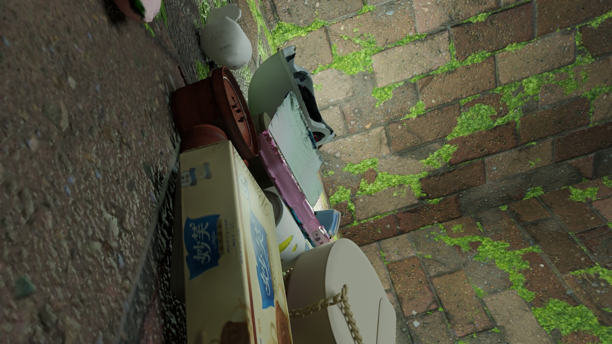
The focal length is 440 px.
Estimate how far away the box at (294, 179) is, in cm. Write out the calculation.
Endpoints: (279, 105), (325, 243)
True span ≈ 23.0 cm
Span in pixels = sqrt((325 - 279)^2 + (243 - 105)^2) = 145 px
Depth = focal length * true span / span in pixels = 440 * 23.0 / 145 = 69.8 cm
